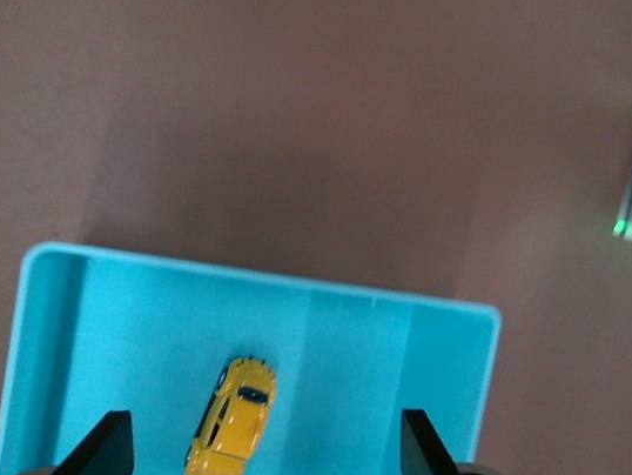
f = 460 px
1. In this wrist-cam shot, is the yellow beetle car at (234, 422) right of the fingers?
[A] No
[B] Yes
A
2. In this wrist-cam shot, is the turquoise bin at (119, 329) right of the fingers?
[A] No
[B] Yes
A
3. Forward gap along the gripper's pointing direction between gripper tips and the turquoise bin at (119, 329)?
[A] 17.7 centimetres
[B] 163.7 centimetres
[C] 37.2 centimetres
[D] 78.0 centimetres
A
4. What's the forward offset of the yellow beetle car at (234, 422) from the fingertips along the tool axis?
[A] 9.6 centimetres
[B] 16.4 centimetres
B
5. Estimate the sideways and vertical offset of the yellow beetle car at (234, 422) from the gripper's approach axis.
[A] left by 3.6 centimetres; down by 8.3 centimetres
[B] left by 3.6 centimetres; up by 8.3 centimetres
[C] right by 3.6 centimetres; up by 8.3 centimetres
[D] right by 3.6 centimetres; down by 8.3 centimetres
A
